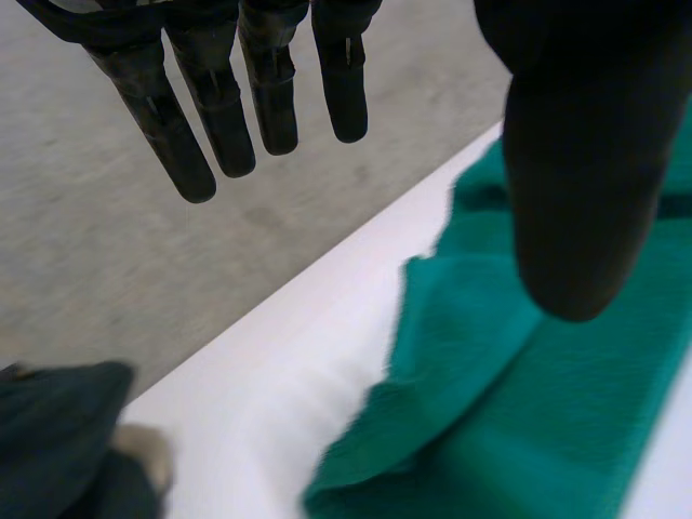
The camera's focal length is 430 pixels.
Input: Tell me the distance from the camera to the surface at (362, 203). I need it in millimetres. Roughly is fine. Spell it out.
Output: Seven hundred seven millimetres
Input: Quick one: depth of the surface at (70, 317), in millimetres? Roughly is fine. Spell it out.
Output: Five hundred twenty-four millimetres
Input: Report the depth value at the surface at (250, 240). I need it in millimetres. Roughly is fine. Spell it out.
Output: Six hundred twenty-three millimetres
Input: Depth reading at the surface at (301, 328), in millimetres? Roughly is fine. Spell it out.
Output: Four hundred seventy-eight millimetres
